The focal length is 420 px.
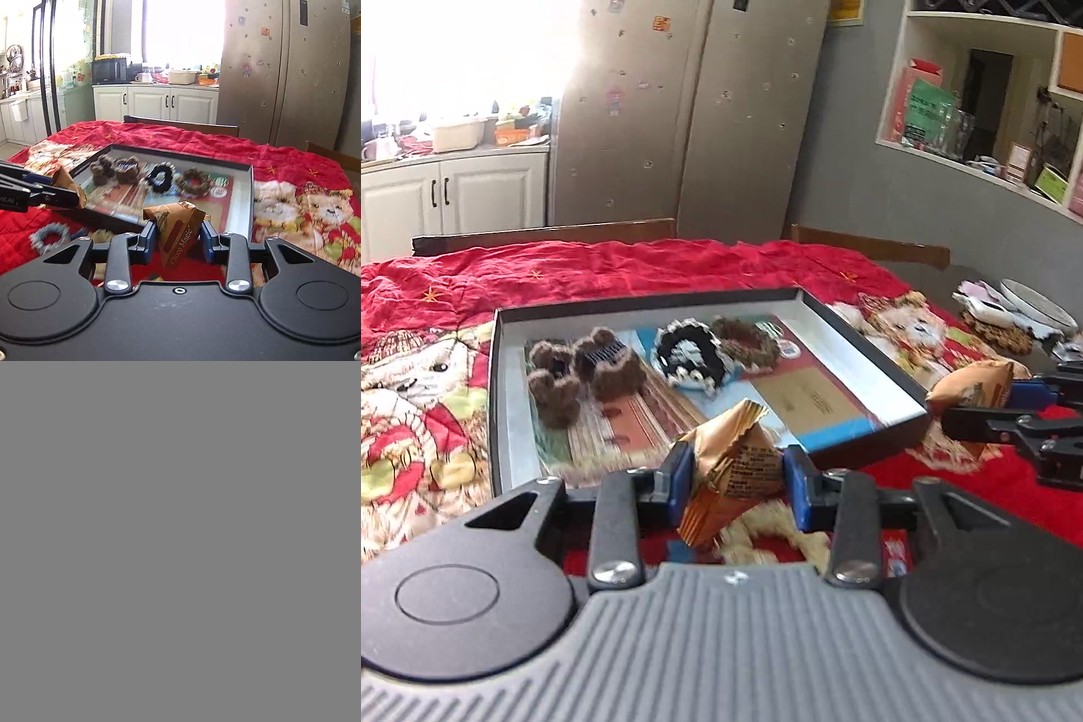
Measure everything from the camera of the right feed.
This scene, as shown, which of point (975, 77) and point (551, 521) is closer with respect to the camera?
point (551, 521)

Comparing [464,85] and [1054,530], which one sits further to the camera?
[464,85]

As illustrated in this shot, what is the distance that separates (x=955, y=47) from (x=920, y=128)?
48.0 centimetres

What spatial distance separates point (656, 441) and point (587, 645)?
23.5cm

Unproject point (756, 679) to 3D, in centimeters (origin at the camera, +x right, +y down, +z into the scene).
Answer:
(0.4, 4.0, 4.0)

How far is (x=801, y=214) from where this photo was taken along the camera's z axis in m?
1.61

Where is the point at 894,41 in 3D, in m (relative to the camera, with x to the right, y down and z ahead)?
(0.587, -1.107, 1.014)

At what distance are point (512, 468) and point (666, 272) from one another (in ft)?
1.15

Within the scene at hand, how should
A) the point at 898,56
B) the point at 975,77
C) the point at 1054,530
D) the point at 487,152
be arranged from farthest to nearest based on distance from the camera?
the point at 975,77, the point at 487,152, the point at 898,56, the point at 1054,530

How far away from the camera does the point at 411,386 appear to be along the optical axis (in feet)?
0.89

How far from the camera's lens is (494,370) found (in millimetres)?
267

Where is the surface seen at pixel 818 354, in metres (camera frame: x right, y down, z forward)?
(0.097, -0.007, 0.404)

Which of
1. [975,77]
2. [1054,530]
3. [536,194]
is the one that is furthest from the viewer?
[975,77]

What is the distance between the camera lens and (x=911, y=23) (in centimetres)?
93.4

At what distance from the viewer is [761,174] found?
4.779ft

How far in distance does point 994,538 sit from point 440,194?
1830 millimetres

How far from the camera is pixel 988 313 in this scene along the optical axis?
593mm

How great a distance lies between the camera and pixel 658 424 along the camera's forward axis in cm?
29.2

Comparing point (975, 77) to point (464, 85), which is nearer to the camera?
point (464, 85)

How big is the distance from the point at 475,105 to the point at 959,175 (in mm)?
2041

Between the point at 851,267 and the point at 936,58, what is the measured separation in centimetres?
112.9

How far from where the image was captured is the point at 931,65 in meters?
0.98

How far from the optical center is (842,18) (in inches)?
45.36
